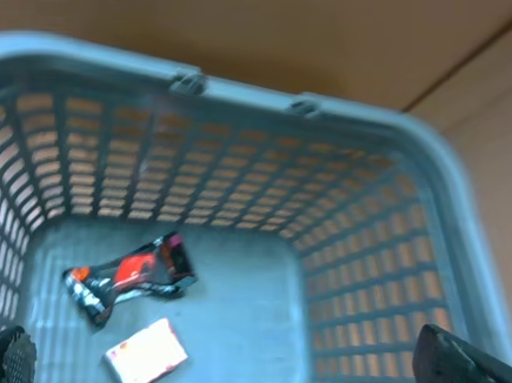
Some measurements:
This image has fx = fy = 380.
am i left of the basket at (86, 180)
No
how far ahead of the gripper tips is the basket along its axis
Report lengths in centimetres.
About 28.7 centimetres
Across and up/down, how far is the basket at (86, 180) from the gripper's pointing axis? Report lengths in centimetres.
Left: 13.8 centimetres, then down: 6.8 centimetres
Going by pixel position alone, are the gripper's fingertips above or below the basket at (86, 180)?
Below
